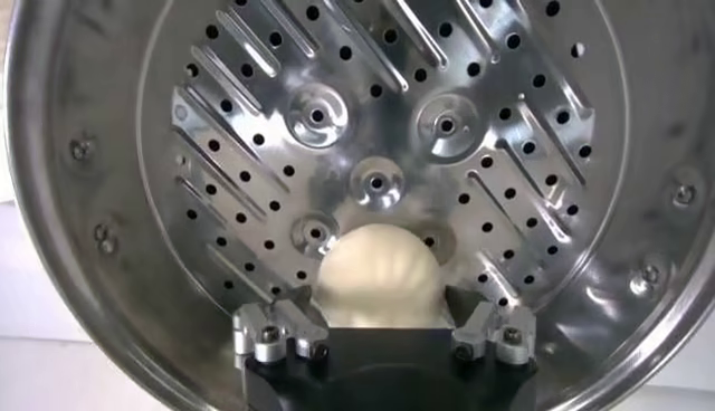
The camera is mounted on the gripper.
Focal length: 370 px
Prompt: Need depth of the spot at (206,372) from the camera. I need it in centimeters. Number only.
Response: 21.4

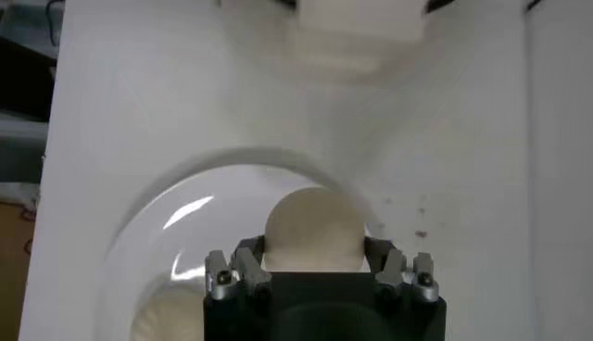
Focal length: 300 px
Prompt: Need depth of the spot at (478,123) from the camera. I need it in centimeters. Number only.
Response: 40.6

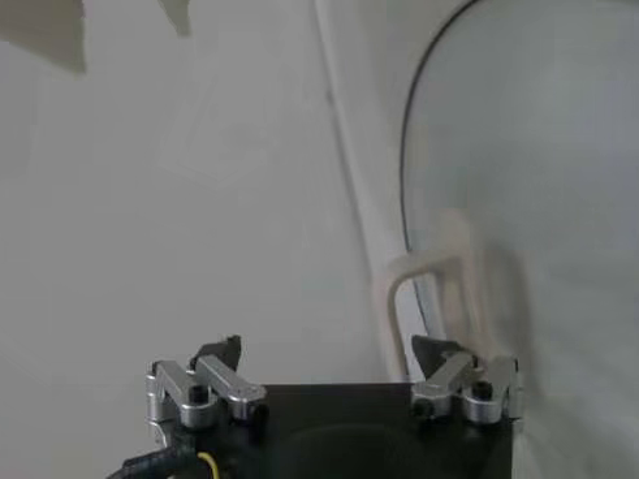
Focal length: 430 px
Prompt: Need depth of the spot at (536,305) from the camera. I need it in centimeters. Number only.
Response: 19.8

